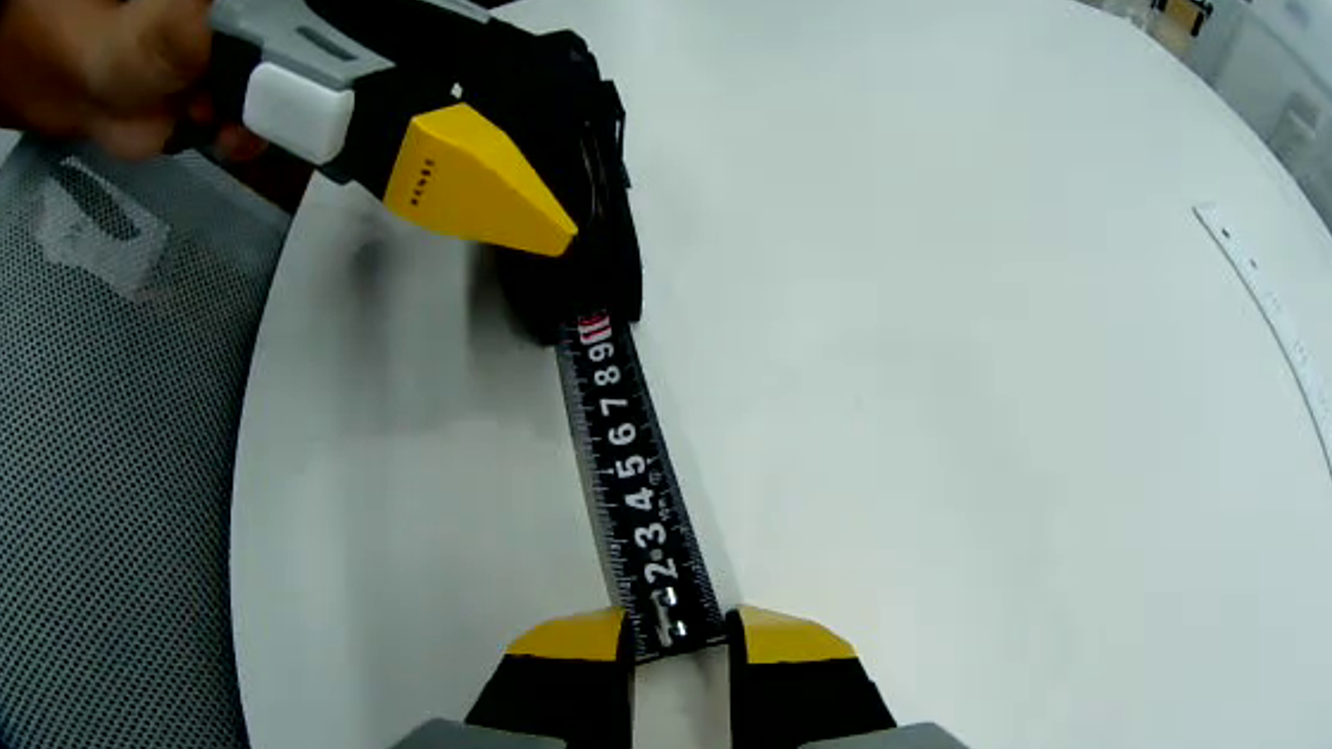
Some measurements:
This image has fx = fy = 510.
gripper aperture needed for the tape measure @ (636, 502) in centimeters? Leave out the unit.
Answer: 2.3
